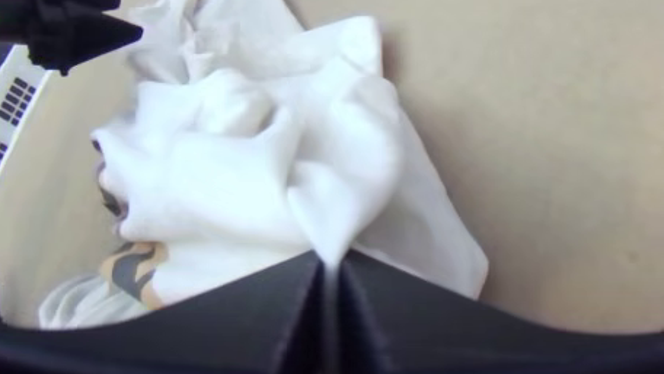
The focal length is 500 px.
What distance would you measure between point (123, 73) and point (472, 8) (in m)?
0.403

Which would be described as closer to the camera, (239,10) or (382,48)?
(382,48)

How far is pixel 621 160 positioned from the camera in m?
0.207

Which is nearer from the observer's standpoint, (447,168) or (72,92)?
(447,168)

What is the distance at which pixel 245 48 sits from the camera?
1.168ft

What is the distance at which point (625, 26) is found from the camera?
0.741 ft

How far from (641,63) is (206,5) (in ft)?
1.229

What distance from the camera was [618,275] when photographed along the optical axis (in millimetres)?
190

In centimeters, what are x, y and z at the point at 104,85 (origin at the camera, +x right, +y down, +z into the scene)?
(-27.1, -11.6, 54.3)

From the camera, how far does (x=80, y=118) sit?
0.541 m

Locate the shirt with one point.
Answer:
(275, 162)

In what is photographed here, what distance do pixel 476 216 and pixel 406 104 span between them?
85mm

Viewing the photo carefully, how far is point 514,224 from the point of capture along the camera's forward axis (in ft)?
0.744

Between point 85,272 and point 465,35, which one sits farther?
point 85,272

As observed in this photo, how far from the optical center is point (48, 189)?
0.521 meters

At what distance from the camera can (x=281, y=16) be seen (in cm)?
37.4

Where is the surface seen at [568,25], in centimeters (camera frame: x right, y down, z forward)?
(13.3, -8.7, 24.7)

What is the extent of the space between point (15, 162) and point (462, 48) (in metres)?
0.642
